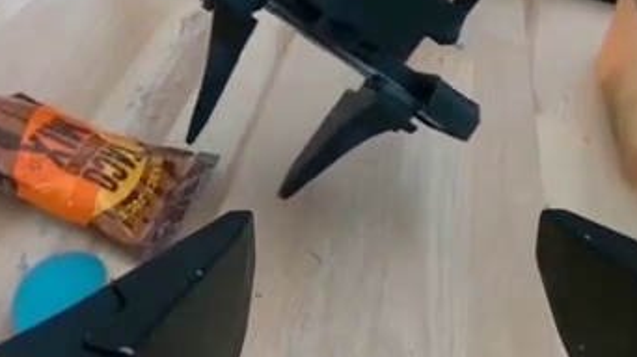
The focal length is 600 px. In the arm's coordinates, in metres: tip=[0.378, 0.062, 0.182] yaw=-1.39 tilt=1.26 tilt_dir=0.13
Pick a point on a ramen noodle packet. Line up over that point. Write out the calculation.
Ramen noodle packet: at (116, 183)
Going straight down, the gripper lands: below the picture
Gap right in the picture ≈ -0.100 m
Gap up in the picture ≈ 0.147 m
Picture right, in the arm's axes = (cos(yaw), sin(yaw)) = (cos(-1.39), sin(-1.39)) = (0.180, -0.984)
Picture up, in the arm's axes = (-sin(yaw), cos(yaw)) = (0.984, 0.180)
Move = gap right * picture right + gap up * picture up = -0.100 * (0.180, -0.984) + 0.147 * (0.984, 0.180) = (0.127, 0.125) m
Goal = tip + move = (0.378, 0.062) + (0.127, 0.125) = (0.505, 0.187) m
Length of the move = sqrt(0.127^2 + 0.125^2) = 0.178 m
Lined up already (within 0.02 m)? 0.178 >= 0.02, so no
